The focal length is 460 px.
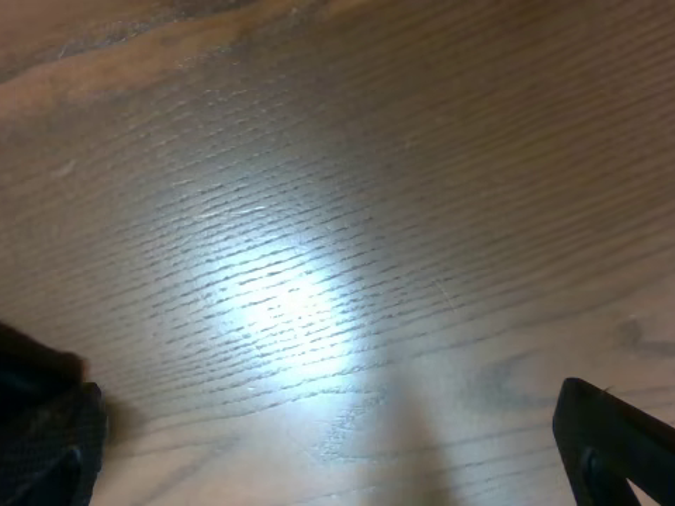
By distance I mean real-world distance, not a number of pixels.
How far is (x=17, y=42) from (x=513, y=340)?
248 millimetres

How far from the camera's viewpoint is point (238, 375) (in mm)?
232

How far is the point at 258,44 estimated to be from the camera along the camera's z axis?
166mm

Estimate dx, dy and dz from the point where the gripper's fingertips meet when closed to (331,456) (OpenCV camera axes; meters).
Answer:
(-0.001, 0.082, 0.165)

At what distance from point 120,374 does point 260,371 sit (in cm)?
7.1

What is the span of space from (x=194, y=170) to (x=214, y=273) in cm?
4.8

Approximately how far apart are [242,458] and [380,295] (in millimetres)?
129

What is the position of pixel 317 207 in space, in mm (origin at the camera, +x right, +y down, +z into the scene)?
(-9, -20, 195)

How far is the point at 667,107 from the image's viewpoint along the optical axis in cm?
18.5

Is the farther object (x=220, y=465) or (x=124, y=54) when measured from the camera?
(x=220, y=465)

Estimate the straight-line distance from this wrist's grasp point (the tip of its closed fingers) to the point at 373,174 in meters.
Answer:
0.118

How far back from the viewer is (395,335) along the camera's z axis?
0.742 ft

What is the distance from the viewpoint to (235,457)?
0.257 m

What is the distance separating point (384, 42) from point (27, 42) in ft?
0.428

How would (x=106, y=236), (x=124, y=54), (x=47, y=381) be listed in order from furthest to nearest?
(x=47, y=381) > (x=106, y=236) > (x=124, y=54)

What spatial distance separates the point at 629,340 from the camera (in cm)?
23.6

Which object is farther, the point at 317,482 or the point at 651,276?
the point at 317,482

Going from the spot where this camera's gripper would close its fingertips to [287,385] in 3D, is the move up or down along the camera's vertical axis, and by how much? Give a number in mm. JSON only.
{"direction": "down", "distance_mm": 34}

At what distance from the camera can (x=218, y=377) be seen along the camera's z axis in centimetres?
23.1

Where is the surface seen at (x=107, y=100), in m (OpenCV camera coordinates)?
(-0.088, -0.059, 0.172)

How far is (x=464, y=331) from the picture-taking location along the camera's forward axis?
0.228 m

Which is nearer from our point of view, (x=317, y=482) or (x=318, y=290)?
(x=318, y=290)

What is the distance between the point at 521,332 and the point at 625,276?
0.055 metres

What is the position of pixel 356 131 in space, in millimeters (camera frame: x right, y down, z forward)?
(8, -49, 182)

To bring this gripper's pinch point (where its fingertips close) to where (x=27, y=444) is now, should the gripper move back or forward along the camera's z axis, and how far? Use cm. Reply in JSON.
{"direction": "back", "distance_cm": 2.4}

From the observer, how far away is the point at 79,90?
169 millimetres

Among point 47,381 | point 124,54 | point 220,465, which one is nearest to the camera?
point 124,54
